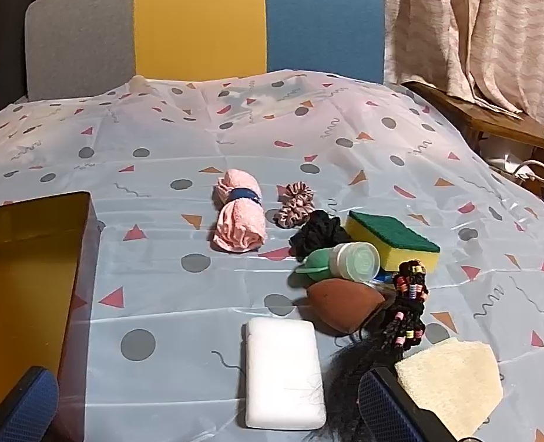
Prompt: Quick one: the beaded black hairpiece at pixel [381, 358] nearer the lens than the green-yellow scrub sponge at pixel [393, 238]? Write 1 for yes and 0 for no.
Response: 1

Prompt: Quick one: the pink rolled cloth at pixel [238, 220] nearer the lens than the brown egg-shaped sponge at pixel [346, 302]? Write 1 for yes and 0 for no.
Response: 0

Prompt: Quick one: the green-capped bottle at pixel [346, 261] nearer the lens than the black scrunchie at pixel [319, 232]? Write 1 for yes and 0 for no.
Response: 1

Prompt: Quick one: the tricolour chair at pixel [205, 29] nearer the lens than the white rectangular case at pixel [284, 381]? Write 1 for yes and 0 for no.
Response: 0

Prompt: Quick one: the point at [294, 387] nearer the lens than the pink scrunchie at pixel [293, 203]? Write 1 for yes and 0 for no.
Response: 1

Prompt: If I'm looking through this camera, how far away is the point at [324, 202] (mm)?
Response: approximately 485 mm

